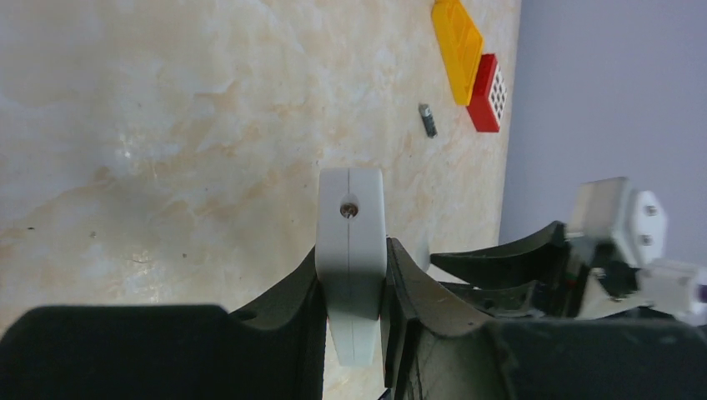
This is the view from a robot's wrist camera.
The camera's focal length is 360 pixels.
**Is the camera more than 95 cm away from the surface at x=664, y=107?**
No

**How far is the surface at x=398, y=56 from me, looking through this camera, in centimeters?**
Estimated at 33.2 cm.

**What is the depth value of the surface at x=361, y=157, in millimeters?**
Close to 304 mm.

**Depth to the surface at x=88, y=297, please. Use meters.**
0.151 m, roughly.

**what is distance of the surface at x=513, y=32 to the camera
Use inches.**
Its depth is about 25.5 in.

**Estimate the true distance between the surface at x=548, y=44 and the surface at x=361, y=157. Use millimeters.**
597 mm

